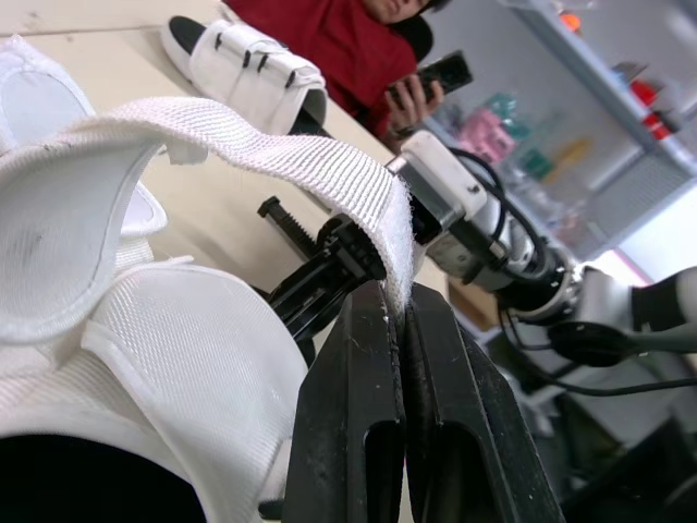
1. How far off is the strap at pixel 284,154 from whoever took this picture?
8.1 centimeters
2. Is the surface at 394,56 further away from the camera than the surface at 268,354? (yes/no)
yes
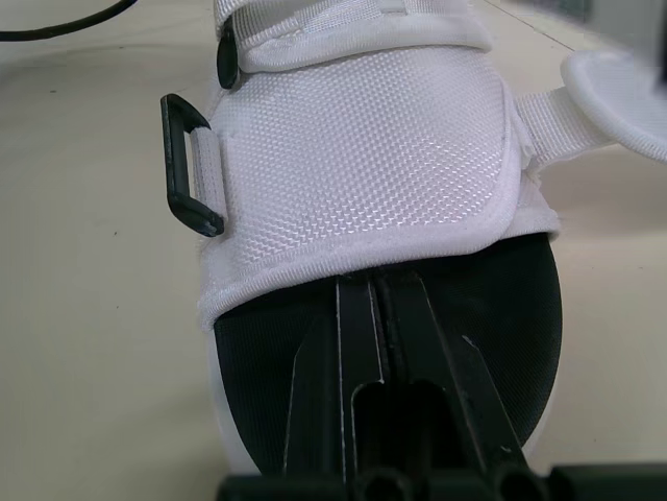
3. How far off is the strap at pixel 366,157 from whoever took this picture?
9.3 centimeters
